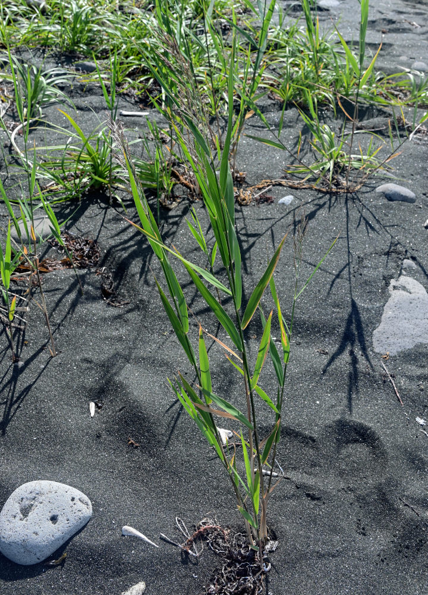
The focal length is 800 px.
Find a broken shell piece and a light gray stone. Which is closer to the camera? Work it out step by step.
Broken shell piece: at (136, 534), depth ≈ 114.0 cm
Light gray stone: at (37, 227), depth ≈ 154.8 cm
Comparison: 114.0 < 154.8
Answer: broken shell piece
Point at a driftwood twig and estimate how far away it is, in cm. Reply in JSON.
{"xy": [392, 383], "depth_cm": 131.5}
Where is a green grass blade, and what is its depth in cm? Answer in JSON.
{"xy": [261, 287], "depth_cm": 92.2}
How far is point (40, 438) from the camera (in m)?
1.241
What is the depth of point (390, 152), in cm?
181.7
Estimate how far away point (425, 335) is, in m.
1.381
